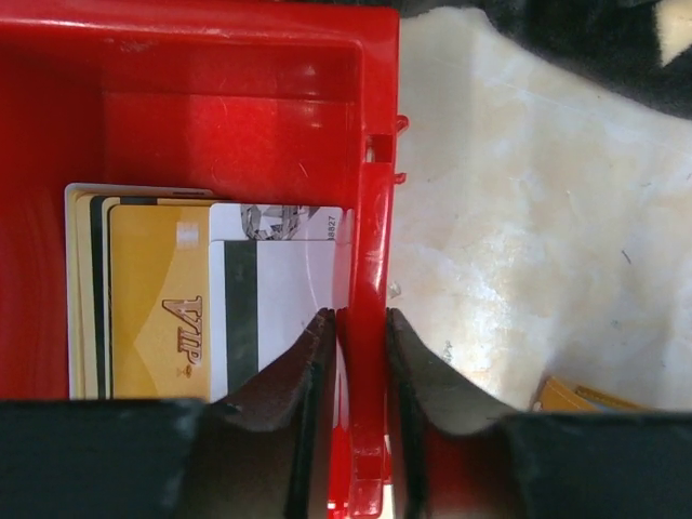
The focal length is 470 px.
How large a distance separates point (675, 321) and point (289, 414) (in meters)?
0.212

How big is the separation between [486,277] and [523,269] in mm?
17

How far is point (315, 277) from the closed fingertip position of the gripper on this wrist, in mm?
24

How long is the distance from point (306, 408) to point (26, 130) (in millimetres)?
134

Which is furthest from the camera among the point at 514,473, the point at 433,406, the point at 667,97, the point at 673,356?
the point at 673,356

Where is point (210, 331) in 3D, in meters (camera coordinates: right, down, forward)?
(-0.046, 0.024, 0.160)

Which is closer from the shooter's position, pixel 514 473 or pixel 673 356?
pixel 514 473

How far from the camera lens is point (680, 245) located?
20.2 cm

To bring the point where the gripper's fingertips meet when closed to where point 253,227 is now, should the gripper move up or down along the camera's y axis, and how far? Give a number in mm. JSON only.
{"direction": "up", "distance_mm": 30}

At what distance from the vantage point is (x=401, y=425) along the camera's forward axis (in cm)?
9.1

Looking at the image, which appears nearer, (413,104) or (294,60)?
(294,60)

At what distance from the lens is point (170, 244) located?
0.511ft

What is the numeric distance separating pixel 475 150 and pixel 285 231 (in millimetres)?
91

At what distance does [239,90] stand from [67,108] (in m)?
0.060

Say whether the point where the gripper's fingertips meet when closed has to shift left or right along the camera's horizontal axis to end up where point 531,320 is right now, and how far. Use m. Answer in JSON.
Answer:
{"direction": "right", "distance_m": 0.079}

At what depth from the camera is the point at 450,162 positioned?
196 mm

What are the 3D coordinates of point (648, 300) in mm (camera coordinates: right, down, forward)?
(137, 18, 206)

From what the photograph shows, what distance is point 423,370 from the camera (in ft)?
0.308

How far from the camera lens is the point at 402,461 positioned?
0.089 metres

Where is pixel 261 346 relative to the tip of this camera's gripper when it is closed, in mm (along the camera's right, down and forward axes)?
(-34, 11, 13)

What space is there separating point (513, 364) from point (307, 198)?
0.119 m

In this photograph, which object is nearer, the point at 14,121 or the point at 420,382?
the point at 420,382

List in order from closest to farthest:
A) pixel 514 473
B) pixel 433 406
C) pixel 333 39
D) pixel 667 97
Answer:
pixel 514 473
pixel 433 406
pixel 333 39
pixel 667 97

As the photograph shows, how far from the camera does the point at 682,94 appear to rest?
173mm

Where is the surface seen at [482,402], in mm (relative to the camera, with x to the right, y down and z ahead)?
(23, 24, 76)

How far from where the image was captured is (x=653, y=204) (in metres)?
0.200

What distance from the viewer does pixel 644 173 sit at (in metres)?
0.198
